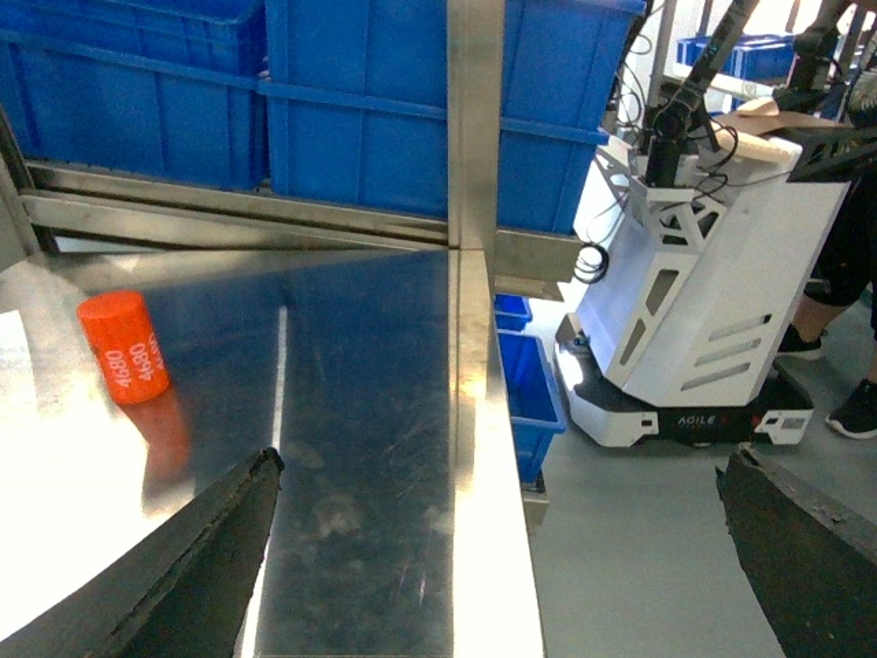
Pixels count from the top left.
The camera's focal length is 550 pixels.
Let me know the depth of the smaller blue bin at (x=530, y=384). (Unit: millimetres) 1293
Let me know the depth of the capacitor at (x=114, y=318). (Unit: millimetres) 418
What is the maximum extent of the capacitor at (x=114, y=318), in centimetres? 9.3
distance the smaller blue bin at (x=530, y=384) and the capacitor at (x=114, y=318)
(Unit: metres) 0.991
